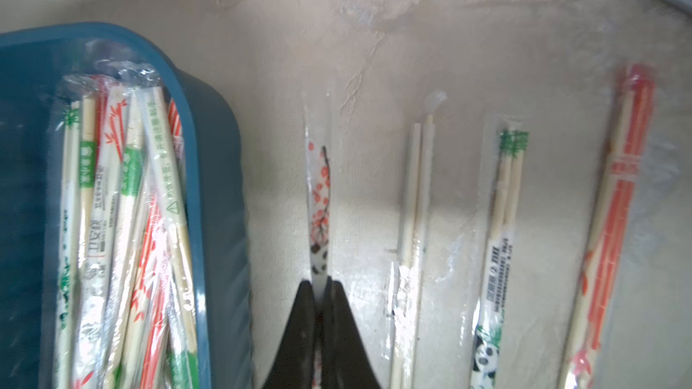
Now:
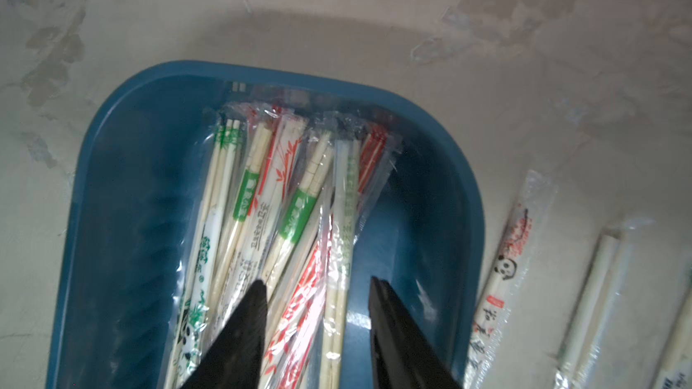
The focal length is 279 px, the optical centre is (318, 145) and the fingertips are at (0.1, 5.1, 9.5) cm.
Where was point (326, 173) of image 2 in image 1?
[141, 125]
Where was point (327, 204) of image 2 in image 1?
[147, 152]
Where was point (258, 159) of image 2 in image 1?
[88, 127]
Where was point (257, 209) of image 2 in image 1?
[97, 173]
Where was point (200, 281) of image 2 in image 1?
[64, 249]
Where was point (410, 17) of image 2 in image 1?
out of view
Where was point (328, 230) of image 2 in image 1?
[155, 175]
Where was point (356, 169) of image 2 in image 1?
[160, 113]
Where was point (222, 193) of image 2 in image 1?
[72, 168]
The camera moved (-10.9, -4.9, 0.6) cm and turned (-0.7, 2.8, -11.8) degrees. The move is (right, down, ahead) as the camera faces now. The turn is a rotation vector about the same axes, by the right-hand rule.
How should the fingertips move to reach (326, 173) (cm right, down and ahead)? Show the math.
In image 1: (141, 125)
Lens distortion: small
Corrected for the turn = (141, 125) rotated by (0.7, -2.8, 11.8) degrees = (130, 82)
Disparity in x = 130 - 326 = -196 px
Pixels from centre = 130 - 318 = -188 px
Depth = (focal length · move right - pixels from centre · move ahead) / disparity = (279 · (-10.9) - (-188) · 0.6) / (-196) = (-3041.1 - (-112.8)) / (-196) = -2928.3 / (-196) = 14.9 cm
Right of the camera = (x - centre x) · depth / focal length = (326 - 318) · 14.9 / 279 = 0.4 cm
Down from the camera = (y - centre y) · depth / focal length = (173 - 145) · 14.9 / 279 = 1.5 cm
From the fingertips = (right, down, depth) - fingertips = (0.4, 1.5, 14.9) - (0.1, 5.1, 9.5) = (0.3, -3.6, 5.4) cm
Between the fingers? no
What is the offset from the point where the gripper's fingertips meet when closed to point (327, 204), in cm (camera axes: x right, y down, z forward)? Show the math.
In image 1: (147, 152)
Lens distortion: small
Corrected for the turn = (147, 152) rotated by (0.7, -2.8, 11.8) degrees = (130, 111)
Disparity in x = 130 - 327 = -197 px
Pixels from centre = 130 - 318 = -188 px
Depth = (focal length · move right - pixels from centre · move ahead) / disparity = (279 · (-10.9) - (-188) · 0.6) / (-197) = (-3041.1 - (-112.8)) / (-197) = -2928.3 / (-197) = 14.9 cm
Right of the camera ≈ 0.4 cm
Down from the camera ≈ 2.9 cm
From the fingertips = (right, down, depth) - fingertips = (0.4, 2.9, 14.9) - (0.1, 5.1, 9.5) = (0.3, -2.2, 5.4) cm
Between the fingers? no
